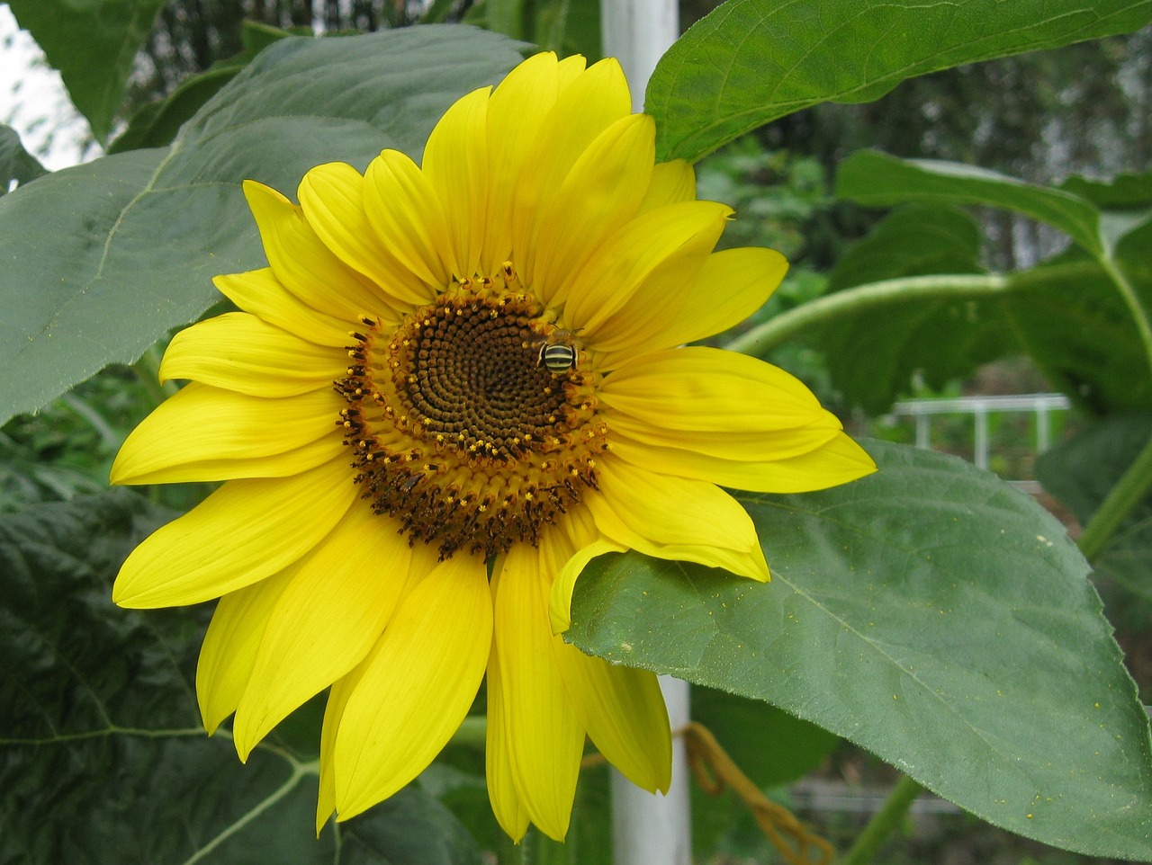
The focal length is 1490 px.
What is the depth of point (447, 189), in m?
0.314
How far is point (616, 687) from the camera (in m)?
0.303
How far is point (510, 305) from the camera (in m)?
0.337
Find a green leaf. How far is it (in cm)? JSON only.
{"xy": [963, 190], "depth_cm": 44.7}
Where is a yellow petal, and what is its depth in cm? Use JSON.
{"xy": [535, 695], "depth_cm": 30.4}
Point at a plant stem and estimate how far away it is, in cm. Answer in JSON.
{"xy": [904, 292], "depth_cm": 41.0}
